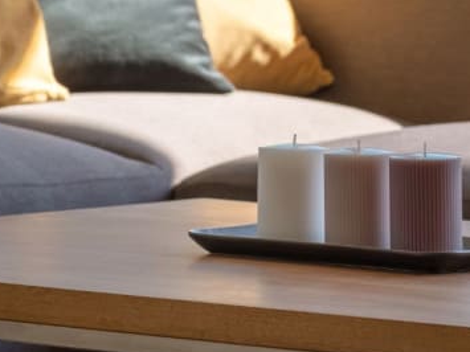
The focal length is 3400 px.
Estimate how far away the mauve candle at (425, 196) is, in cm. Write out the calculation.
Endpoints: (424, 151), (424, 253)
Actual size ≈ 9.5 cm
Apparent size = 253 − 151 = 102 px
Distance = focal length × actual size ÷ apparent size = 3400 × 9.5 ÷ 102 = 316.7 cm
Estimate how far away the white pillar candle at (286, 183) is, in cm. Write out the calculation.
Endpoints: (294, 136), (294, 242)
Actual size ≈ 10.2 cm
Apparent size = 242 − 136 = 106 px
Distance = focal length × actual size ÷ apparent size = 3400 × 10.2 ÷ 106 = 327.2 cm
